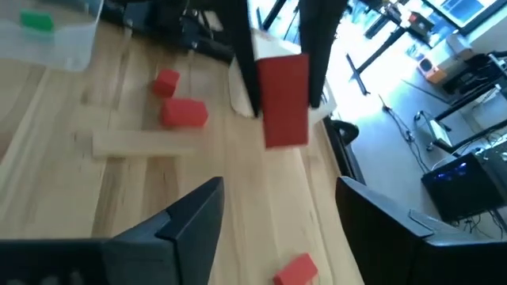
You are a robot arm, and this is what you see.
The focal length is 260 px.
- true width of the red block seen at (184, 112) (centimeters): 4.0
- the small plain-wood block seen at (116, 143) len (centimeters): 13.4
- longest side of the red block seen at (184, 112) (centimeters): 6.6
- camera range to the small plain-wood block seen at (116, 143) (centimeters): 31.7
